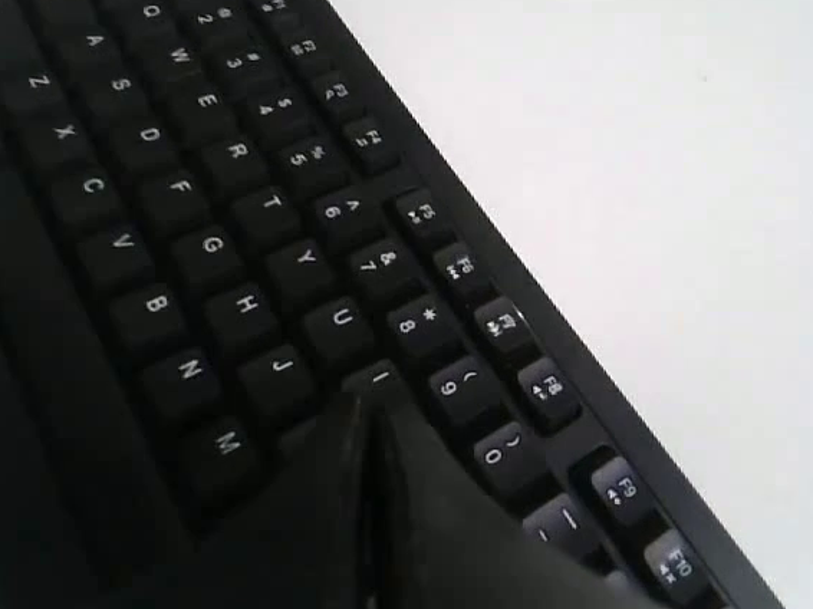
Prompt: Looking at the image, does the keyboard at (184,229) sit to the right of the end effector? Return a boolean.
Response: False

Prompt: Would the gripper still be short of the keyboard at (184,229) after advancing 35 mm in the direction it points? Return a boolean.
Response: True

Prompt: wrist camera vertical offset from the gripper's centerline to the keyboard at (184,229)
Tell me briefly.
Response: Looks like 24 mm up.

